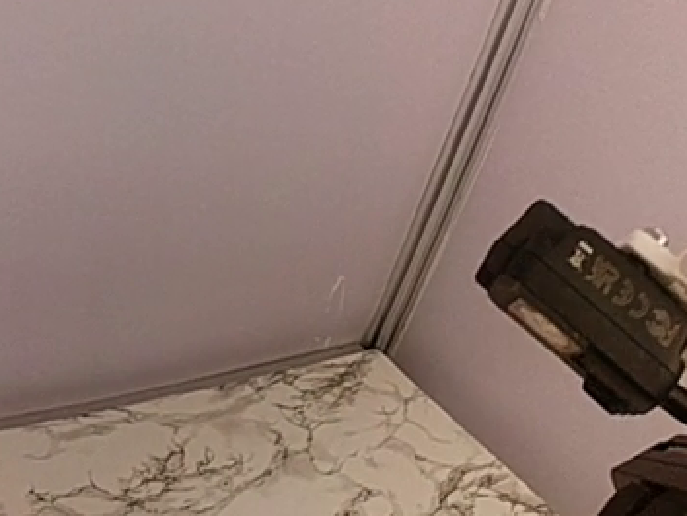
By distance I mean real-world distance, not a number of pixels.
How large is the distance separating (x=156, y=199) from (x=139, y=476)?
23.3 centimetres

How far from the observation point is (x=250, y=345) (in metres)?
0.704

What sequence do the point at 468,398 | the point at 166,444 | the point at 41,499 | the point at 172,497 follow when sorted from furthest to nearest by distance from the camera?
the point at 468,398, the point at 166,444, the point at 172,497, the point at 41,499

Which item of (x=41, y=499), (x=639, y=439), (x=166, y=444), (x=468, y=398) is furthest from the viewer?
(x=468, y=398)

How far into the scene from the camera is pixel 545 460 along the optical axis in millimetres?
696

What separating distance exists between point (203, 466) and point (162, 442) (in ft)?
0.141

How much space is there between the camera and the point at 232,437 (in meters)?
0.600

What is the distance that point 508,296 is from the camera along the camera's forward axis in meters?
0.148

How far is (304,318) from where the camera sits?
2.435 ft

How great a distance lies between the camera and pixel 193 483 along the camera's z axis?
1.748 ft

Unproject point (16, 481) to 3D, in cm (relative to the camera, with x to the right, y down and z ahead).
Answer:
(-26.1, 17.9, 46.0)

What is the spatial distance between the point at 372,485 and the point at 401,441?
0.285ft

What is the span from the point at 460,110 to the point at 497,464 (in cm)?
39.8

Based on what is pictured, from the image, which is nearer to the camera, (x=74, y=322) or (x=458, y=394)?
(x=74, y=322)

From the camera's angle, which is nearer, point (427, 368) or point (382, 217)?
point (382, 217)

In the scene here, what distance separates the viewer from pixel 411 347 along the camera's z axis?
32.69 inches

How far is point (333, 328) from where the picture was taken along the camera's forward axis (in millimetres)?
792

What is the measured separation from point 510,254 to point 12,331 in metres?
0.472

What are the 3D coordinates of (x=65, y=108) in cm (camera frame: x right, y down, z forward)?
(-19.9, -10.7, 43.3)

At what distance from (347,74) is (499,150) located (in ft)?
0.723

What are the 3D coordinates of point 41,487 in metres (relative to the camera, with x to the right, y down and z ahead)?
(-0.241, 0.184, 0.467)

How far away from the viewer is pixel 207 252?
0.596 metres
